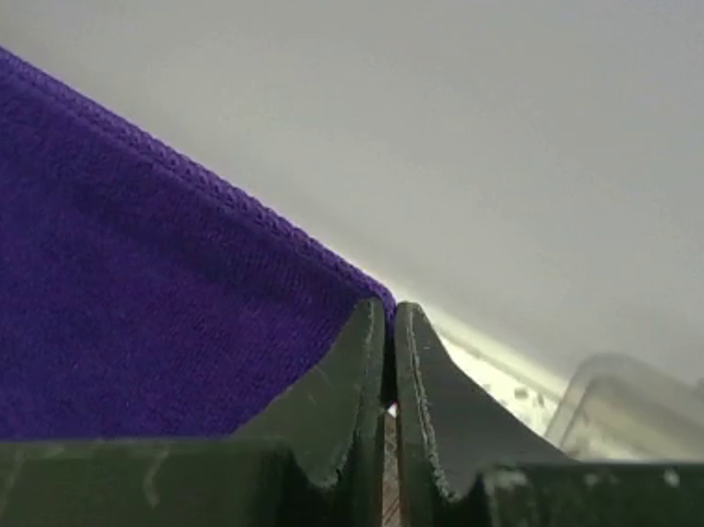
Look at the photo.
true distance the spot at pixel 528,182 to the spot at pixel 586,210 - 4.9 cm
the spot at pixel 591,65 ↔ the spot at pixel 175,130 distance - 47.3 cm
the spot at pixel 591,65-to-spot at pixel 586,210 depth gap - 8.5 cm
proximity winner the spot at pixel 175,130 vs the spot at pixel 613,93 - the spot at pixel 613,93
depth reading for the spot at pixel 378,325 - 12.7 cm
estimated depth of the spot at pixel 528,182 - 56.2 cm
